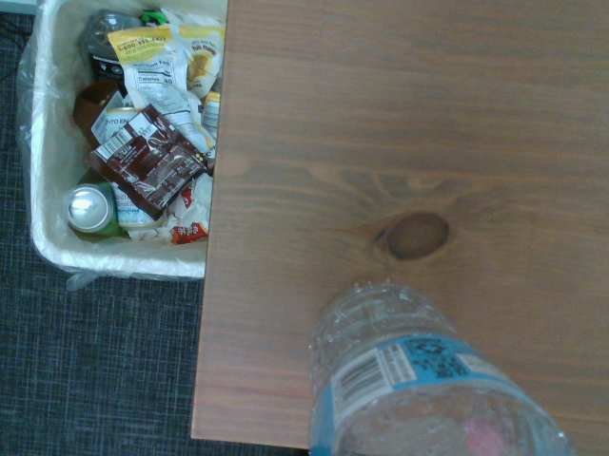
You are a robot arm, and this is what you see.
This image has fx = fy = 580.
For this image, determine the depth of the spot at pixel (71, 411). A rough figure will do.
101 cm
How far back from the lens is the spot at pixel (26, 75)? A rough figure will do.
60 cm
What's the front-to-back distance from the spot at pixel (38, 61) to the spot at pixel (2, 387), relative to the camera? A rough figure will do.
41 cm
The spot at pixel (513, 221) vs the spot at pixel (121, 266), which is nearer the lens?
the spot at pixel (513, 221)
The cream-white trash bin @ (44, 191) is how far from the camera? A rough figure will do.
62 cm
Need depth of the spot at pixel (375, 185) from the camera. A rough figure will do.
26 cm
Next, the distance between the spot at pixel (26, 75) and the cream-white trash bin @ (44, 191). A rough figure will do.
12 cm
